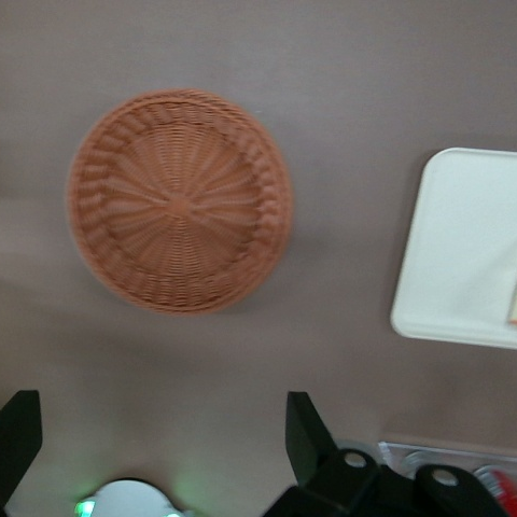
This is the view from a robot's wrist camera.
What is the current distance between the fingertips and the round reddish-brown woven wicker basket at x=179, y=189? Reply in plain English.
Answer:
The round reddish-brown woven wicker basket at x=179, y=189 sits 43.7 centimeters from the gripper's fingertips.
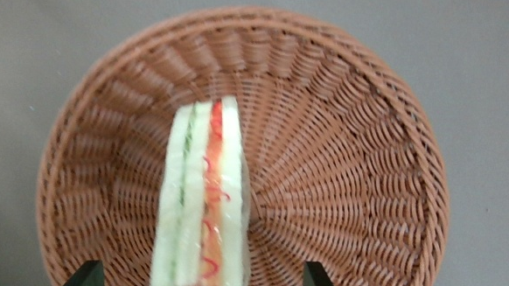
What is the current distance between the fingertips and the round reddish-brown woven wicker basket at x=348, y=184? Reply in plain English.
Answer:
The round reddish-brown woven wicker basket at x=348, y=184 sits 15.8 centimeters from the gripper's fingertips.
